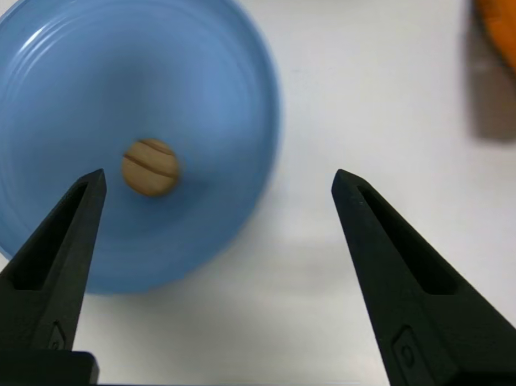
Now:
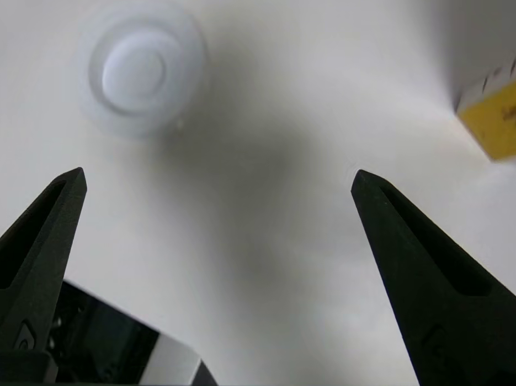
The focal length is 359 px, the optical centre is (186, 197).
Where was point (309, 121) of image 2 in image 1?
out of view
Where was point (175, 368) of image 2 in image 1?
out of view
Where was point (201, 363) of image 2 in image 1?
out of view
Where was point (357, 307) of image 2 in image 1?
out of view
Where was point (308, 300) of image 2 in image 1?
out of view
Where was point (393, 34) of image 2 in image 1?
out of view
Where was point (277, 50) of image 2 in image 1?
out of view
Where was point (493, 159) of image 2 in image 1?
out of view
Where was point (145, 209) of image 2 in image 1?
out of view
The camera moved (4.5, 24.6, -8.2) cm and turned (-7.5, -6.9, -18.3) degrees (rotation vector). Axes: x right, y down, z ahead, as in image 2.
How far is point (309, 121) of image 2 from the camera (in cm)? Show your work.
Match in image 1: out of view, so can't triangulate
Depth by eye ≈ 26.4 cm
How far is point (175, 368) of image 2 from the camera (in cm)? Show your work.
Match in image 1: out of view, so can't triangulate
Depth by eye ≈ 28.0 cm
